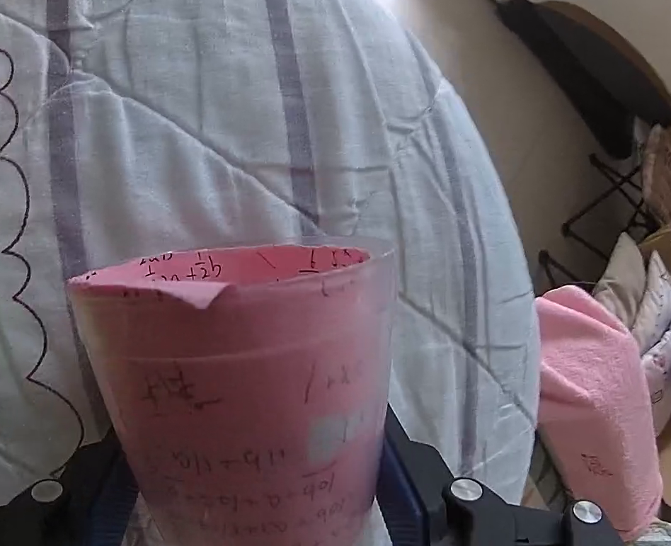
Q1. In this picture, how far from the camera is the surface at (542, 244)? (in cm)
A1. 126.8

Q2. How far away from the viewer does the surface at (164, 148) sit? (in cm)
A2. 10.9

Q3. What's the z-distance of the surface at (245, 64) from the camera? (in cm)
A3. 11.9

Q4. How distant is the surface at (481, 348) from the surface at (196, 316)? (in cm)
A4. 12.8

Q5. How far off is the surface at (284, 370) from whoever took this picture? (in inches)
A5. 2.6

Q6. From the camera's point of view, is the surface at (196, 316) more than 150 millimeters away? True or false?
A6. false

